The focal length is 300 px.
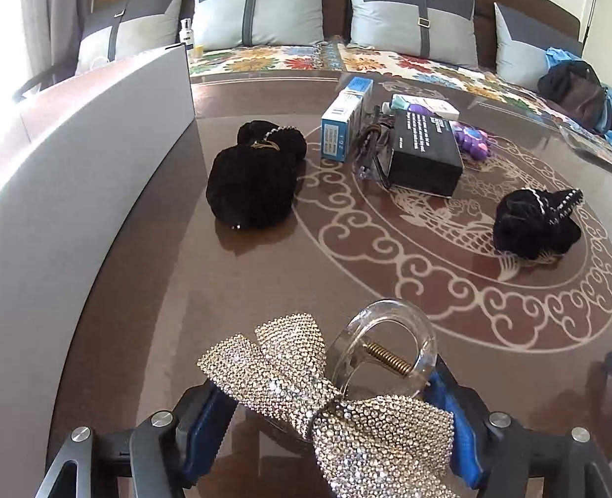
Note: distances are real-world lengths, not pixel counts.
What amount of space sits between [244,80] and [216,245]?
375 mm

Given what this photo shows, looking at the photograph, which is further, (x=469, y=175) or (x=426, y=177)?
(x=469, y=175)

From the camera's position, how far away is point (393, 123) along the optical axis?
253mm

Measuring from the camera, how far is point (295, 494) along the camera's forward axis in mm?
100

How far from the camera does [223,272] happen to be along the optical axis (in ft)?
0.592

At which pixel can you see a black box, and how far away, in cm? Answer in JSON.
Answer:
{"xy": [425, 149], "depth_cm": 21.9}

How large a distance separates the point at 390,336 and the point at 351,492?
10.0cm

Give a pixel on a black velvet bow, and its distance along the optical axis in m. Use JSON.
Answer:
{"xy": [252, 179], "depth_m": 0.192}

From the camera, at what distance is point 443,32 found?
918 millimetres

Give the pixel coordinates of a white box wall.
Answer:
(64, 174)

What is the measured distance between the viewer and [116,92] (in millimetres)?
174

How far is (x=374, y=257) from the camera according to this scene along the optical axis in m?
0.188

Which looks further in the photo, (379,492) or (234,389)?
(234,389)

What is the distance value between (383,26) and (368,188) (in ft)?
3.613

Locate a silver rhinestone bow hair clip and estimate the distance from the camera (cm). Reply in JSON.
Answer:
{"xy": [336, 406], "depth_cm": 7.4}

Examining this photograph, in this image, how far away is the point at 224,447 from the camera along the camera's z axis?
11.4cm

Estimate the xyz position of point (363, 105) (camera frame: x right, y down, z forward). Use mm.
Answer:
(56, -149, 286)

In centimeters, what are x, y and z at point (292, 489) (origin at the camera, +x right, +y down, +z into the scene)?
(-0.8, 10.2, 10.1)

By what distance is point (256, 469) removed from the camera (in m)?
0.108

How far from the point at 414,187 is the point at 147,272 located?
0.209 metres

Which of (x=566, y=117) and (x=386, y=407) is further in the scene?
(x=566, y=117)
